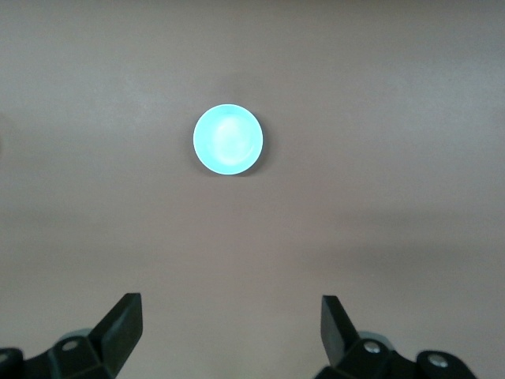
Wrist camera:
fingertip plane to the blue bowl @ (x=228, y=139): 41.1 centimetres
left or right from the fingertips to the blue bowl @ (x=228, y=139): Left
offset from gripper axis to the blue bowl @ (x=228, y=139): Left by 3.3 centimetres; up by 10.7 centimetres
